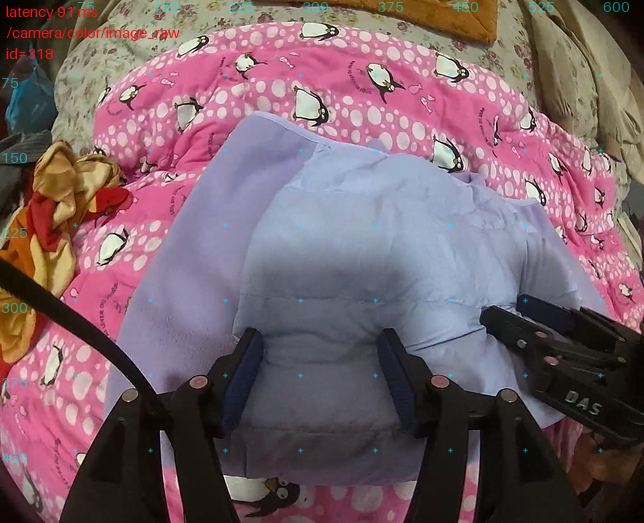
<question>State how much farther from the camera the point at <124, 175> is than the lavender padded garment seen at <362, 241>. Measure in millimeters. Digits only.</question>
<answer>137</answer>
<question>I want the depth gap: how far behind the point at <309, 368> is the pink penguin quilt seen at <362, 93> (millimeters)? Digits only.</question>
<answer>138</answer>
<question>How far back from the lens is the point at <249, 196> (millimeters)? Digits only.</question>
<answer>169</answer>
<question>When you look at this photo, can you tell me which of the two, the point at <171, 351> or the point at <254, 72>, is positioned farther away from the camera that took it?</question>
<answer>point at <254, 72></answer>
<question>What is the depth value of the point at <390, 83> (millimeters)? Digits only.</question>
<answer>241</answer>
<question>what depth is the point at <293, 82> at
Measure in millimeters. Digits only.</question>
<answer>231</answer>
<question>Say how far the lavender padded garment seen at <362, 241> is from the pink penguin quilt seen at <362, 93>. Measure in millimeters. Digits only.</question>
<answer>239</answer>
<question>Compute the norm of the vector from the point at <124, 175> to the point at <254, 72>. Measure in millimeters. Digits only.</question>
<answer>239</answer>
